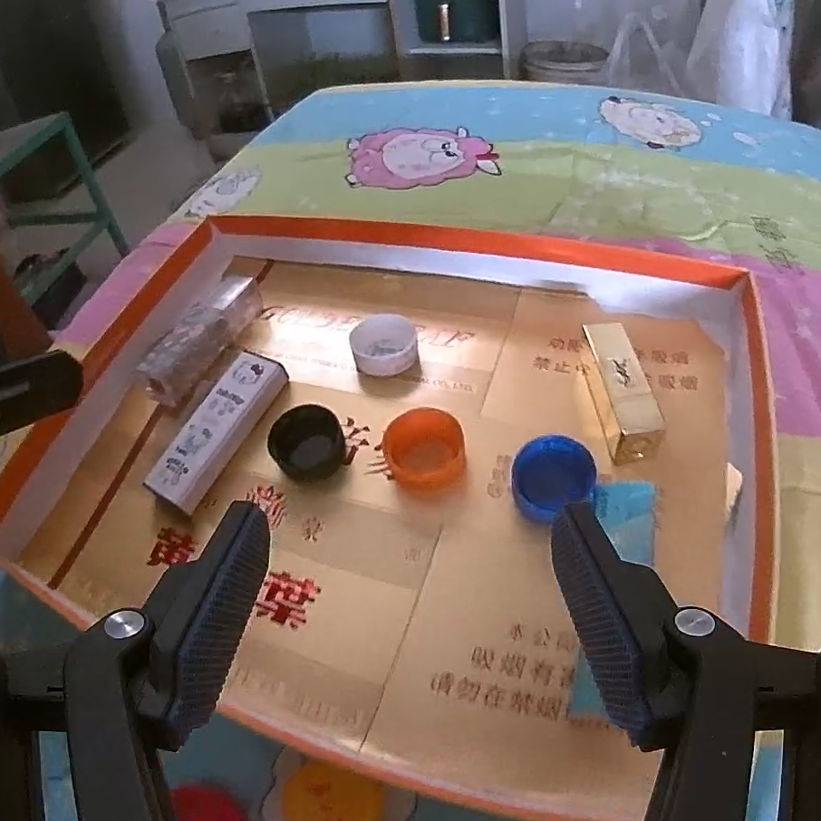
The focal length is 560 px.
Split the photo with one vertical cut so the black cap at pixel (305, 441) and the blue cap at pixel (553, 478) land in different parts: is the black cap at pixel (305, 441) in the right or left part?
left
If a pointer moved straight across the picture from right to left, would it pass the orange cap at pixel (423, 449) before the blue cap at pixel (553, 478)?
no
